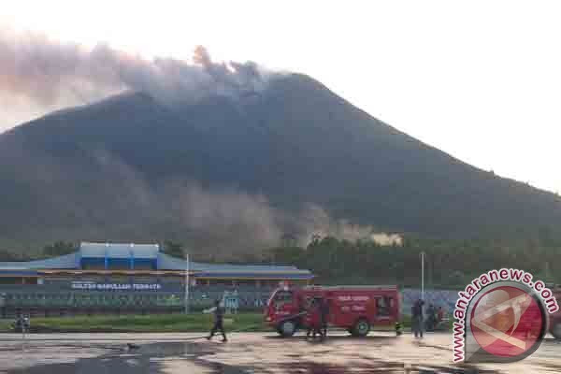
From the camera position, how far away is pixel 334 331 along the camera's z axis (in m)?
40.2

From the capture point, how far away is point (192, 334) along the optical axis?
37031 mm

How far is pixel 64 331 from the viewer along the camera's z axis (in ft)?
127

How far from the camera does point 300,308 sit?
3619 cm

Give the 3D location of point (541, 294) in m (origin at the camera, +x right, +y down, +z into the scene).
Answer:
(5.82, 2.40, 18.00)

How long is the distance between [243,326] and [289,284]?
110ft

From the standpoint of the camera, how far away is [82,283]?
224 ft

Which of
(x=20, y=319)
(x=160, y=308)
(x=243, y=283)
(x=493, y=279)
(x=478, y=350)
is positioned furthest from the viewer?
(x=243, y=283)

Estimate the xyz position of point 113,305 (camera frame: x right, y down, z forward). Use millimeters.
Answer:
(-13380, 9450, 64625)

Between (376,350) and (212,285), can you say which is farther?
(212,285)

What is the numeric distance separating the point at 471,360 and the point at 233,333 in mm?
16450

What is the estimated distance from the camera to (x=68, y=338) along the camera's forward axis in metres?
33.8

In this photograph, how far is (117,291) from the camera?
68.8 metres

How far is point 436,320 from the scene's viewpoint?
139 feet

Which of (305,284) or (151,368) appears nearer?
(151,368)

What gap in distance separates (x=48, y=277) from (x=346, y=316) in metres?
47.9

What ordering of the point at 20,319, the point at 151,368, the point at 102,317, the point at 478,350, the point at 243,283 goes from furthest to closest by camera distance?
the point at 243,283 > the point at 102,317 > the point at 20,319 > the point at 478,350 > the point at 151,368

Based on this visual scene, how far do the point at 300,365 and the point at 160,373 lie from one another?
411 cm

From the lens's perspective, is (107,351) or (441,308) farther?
(441,308)

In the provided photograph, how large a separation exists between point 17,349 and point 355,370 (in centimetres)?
1290

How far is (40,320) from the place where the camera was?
4459cm

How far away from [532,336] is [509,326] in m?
4.50

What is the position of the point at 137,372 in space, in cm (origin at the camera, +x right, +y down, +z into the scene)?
(-377, 487, 2122)
